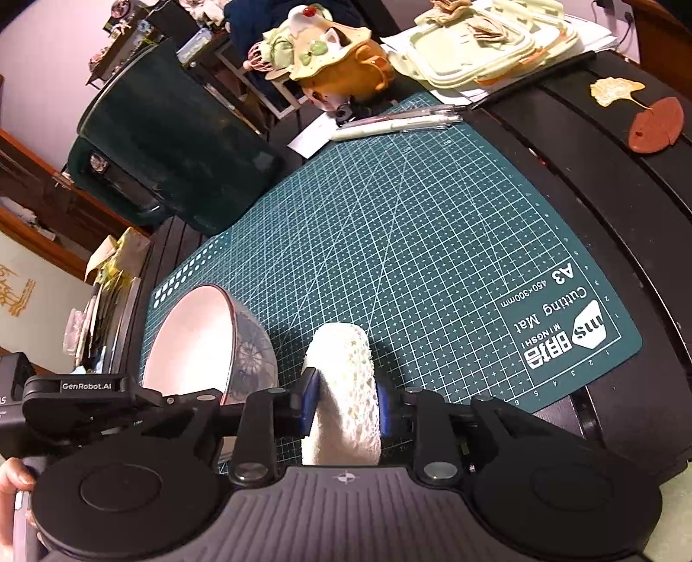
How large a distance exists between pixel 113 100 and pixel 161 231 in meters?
0.35

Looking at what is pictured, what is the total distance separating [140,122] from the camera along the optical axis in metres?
0.24

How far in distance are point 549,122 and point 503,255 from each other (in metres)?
0.12

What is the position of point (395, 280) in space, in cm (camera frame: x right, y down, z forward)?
(2.9, -1.3, 19.3)

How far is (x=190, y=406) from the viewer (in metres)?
0.08

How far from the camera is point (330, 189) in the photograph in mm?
273

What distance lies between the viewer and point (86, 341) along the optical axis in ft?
1.26

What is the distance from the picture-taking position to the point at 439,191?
20.3 cm

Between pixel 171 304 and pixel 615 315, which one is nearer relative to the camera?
pixel 615 315

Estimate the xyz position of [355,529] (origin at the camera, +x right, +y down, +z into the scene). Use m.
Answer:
(0.001, 0.036, 0.042)

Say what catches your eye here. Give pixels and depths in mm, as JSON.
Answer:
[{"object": "dark green container", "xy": [173, 143], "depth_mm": 269}, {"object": "plush toy", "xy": [333, 69], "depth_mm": 268}, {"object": "bowl", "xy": [203, 342], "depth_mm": 213}, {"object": "white sponge", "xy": [344, 389], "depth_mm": 119}]

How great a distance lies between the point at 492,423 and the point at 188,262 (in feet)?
1.33

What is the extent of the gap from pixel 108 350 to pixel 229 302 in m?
0.39

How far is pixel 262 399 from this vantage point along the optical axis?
0.09 m

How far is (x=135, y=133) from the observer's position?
241mm

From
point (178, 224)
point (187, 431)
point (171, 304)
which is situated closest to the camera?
point (187, 431)

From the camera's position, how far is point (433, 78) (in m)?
0.24

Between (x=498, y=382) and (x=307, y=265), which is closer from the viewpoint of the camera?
(x=498, y=382)
